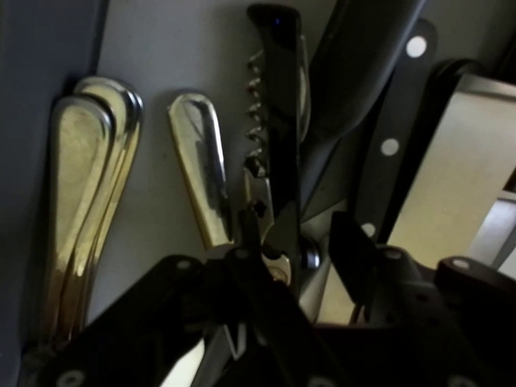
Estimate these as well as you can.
Which direction, left or right from the camera's perspective, does the single metal handle located at (199, 161) travel if someone pushes it directly away from the broad blade?
Answer:
left
If the image were cropped to keep only x >= width / 2, would the broad blade be cut out?
Answer:
no
Slicing the image top to bottom at a point between the single metal handle located at (199, 161) and the black corkscrew, would the single metal handle located at (199, 161) be in the right or left half?
Answer:
left
Cropping away the half of the image with the riveted knife handle located at (391, 135), which half would be kept, left or right?
Answer:
left
